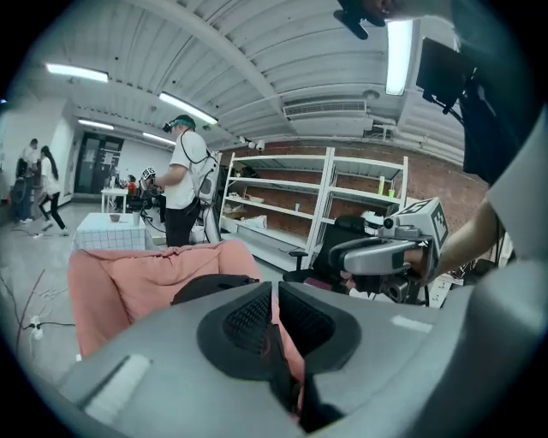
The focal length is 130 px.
How far does the person @ <187, 185> lie from the point of view of this shot? Roughly is fine. Reply in plain English.
I'd estimate 85 cm.
nearer the camera? pixel <202, 188> or pixel <336, 271>
Reply in plain English.
Pixel <202, 188> is in front.
is pixel <231, 134> more distant from the lens than pixel <336, 150>
Yes.
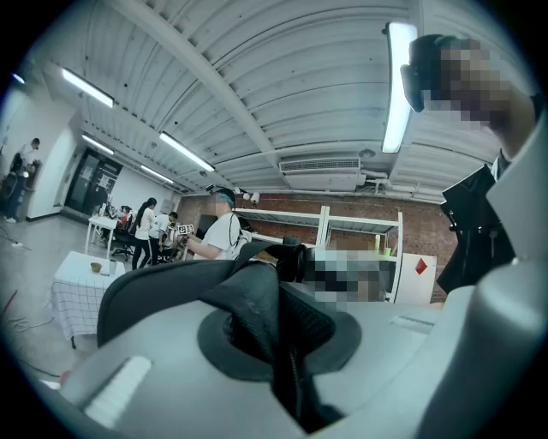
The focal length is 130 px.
How far does pixel <290, 181> lie from the point of view of this shot? Roughly is fine. Reply in plain English.
I'd estimate 245 cm.
nearer the camera? pixel <202, 232> or pixel <379, 137>
Reply in plain English.
Pixel <379, 137> is in front.
is pixel <350, 195> more distant from the lens than pixel <314, 143>
Yes.
